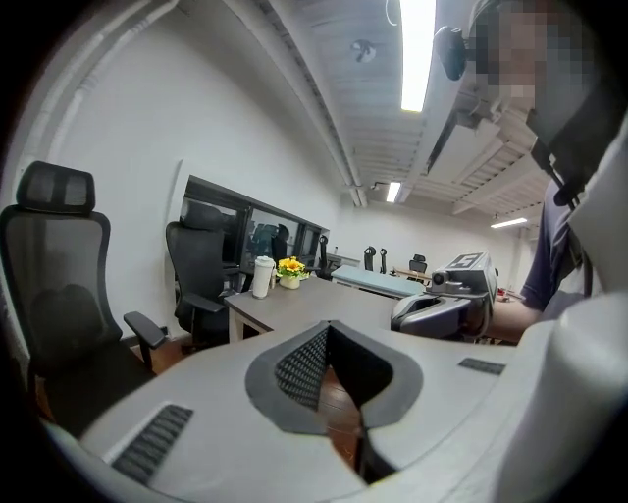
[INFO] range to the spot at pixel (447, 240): 353 cm.
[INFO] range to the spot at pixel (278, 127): 145 cm.
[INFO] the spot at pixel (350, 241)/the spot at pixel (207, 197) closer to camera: The spot at pixel (207, 197).
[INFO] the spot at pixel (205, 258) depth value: 84 cm.
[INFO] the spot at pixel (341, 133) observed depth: 150 cm.
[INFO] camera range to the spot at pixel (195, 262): 75 cm.
